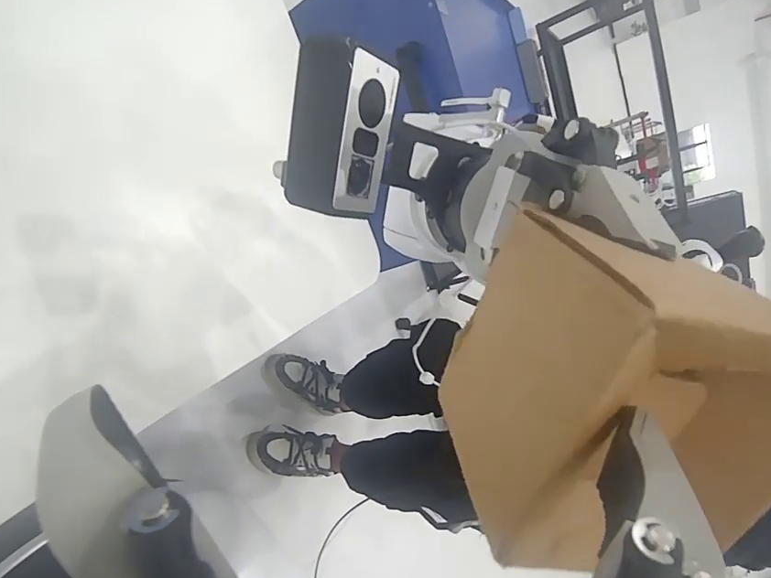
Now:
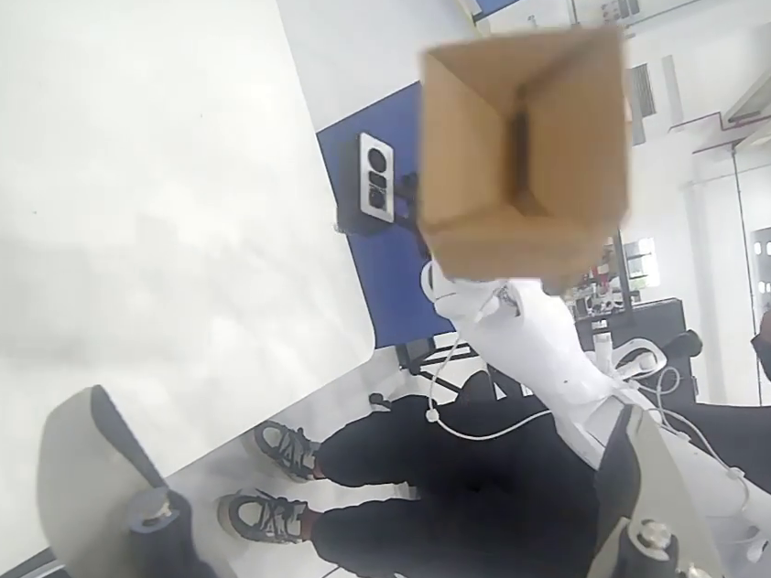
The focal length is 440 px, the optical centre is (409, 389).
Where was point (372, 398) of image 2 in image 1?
[399, 323]
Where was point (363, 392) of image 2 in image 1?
[388, 317]
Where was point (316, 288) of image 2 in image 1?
hidden
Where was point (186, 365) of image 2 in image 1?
[135, 308]
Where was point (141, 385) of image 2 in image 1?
[77, 338]
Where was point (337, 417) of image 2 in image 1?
[360, 344]
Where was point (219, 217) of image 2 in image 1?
[160, 118]
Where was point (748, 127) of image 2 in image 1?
out of view
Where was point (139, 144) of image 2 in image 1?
[40, 33]
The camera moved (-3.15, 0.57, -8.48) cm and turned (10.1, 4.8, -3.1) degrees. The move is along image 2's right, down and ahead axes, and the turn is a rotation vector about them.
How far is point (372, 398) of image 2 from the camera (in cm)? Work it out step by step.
Same point in image 1: (399, 323)
Lens distortion: small
With the camera's turn undone = (399, 323) rotated by (-10.1, -4.8, 3.1) degrees = (364, 399)
Disparity in x = 364 − 372 = -8 px, too small to triangulate
Depth ≈ 198.3 cm
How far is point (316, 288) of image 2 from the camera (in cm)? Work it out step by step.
Same point in image 1: hidden, so can't triangulate
Depth ≈ 61.7 cm
